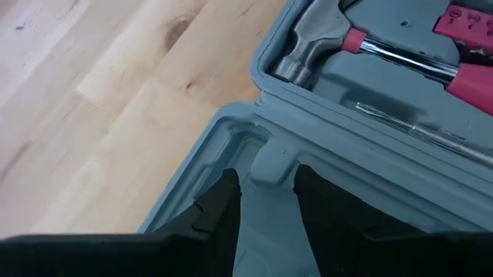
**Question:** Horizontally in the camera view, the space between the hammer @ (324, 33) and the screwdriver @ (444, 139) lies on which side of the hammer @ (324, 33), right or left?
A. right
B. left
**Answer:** A. right

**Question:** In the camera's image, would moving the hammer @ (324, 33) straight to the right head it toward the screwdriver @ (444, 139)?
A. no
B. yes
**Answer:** B. yes

